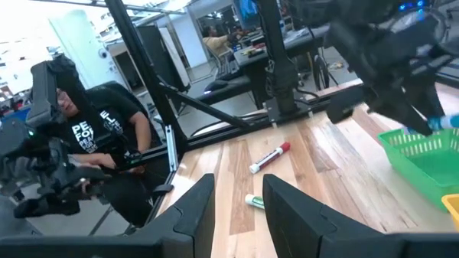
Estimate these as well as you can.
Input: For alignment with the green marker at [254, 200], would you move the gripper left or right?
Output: right
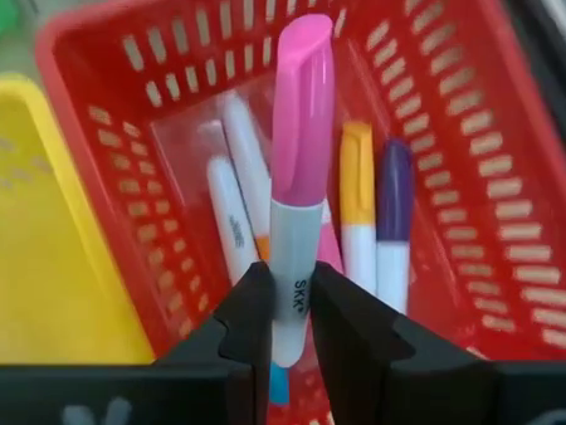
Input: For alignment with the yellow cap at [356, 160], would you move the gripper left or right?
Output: right
